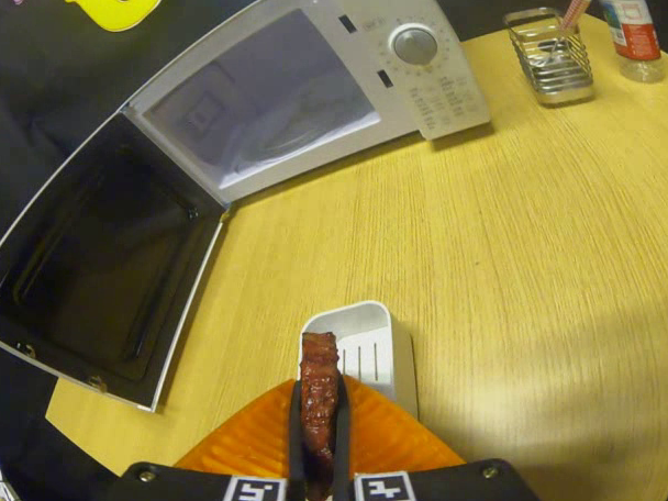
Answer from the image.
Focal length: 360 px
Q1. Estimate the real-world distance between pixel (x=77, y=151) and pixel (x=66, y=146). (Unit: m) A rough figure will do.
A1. About 0.83 meters

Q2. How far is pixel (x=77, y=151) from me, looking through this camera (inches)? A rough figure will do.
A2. About 12 inches

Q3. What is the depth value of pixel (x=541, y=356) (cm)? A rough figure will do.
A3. About 19 centimeters

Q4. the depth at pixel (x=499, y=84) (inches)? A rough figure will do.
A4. About 15 inches

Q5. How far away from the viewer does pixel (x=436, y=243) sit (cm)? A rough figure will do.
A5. About 29 centimeters

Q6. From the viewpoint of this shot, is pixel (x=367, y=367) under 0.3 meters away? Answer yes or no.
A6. Yes

